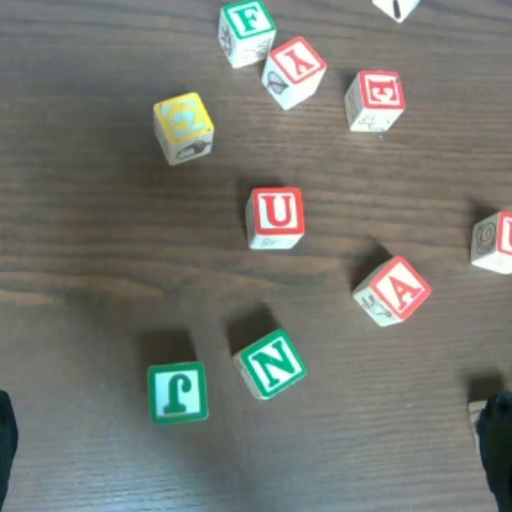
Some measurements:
Is the yellow-faced cube at (179, 113) narrow enough to fit between fingers that open to 2 cm? Reply YES or NO.

NO

Fingers open to 1.7 cm. Is the green block at (176, 379) narrow enough for them? Reply YES or NO.

NO

As the frame is displayed, does the yellow-faced cube at (179, 113) sit down or up from the green block at (176, 379)?

Up

Tell me: right or left, which way does the yellow-faced cube at (179, 113) have to move to be centred across the width of the photo?

Right

